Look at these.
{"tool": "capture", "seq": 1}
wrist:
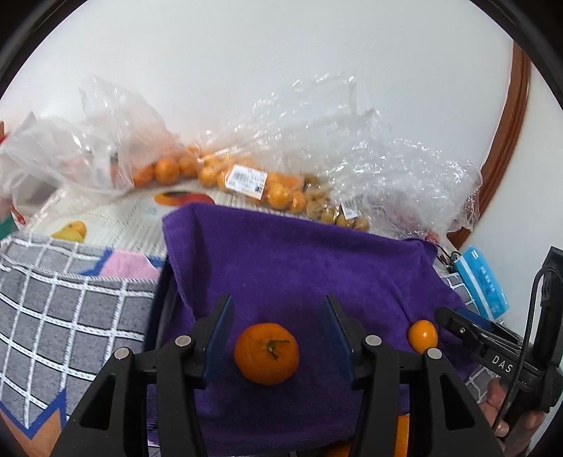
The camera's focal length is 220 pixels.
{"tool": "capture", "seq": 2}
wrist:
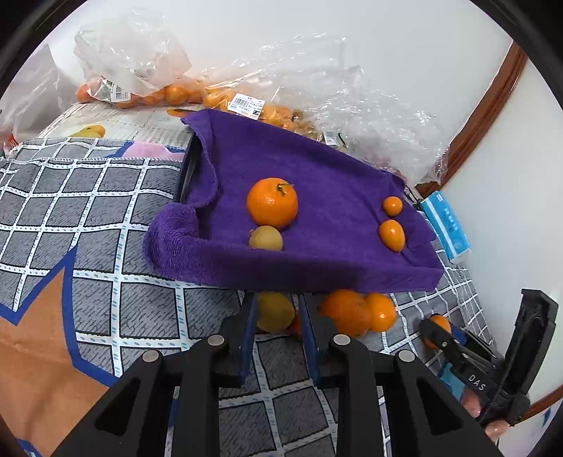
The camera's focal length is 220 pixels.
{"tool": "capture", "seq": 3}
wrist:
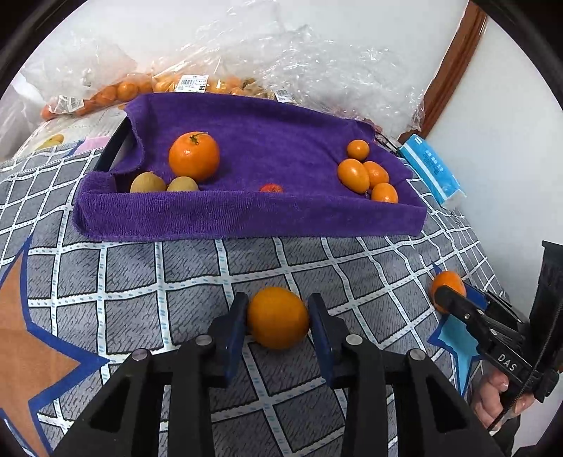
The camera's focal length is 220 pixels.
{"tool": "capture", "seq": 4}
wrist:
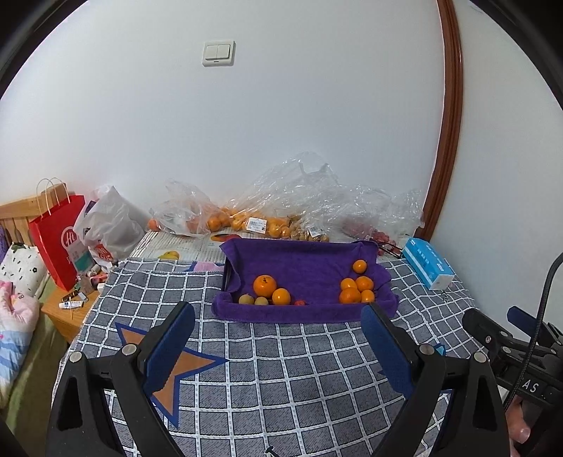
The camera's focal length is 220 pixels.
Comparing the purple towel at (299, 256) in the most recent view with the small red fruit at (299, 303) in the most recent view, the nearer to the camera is the small red fruit.
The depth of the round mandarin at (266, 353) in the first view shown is 11.5 cm.
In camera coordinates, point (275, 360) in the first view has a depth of 11.4 cm.
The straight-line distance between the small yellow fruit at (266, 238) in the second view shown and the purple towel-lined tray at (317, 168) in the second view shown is 19.3 cm.
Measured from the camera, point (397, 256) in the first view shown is 27.4 cm away.
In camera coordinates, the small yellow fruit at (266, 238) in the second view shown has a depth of 15.0 cm.
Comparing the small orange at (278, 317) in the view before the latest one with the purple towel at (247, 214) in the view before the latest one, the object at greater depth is the purple towel.
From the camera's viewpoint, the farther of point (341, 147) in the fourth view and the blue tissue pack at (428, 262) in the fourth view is point (341, 147) in the fourth view.
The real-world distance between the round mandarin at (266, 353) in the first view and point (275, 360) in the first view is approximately 0.7 cm.
